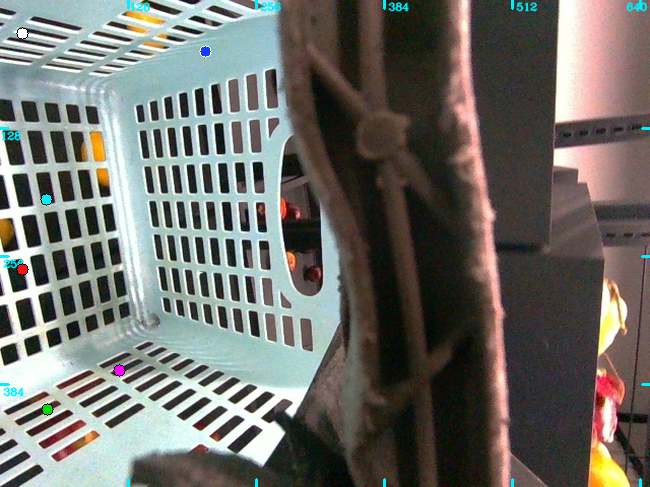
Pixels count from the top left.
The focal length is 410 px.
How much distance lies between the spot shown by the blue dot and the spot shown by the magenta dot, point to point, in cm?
24.1
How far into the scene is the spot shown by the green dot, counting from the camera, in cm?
27.6
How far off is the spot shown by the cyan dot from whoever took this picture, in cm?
28.5
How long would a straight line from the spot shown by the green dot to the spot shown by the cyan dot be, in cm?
14.6
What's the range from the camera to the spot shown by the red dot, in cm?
27.4
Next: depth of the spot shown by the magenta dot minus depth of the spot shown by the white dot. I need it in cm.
9.5
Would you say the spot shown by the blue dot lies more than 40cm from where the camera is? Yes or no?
No
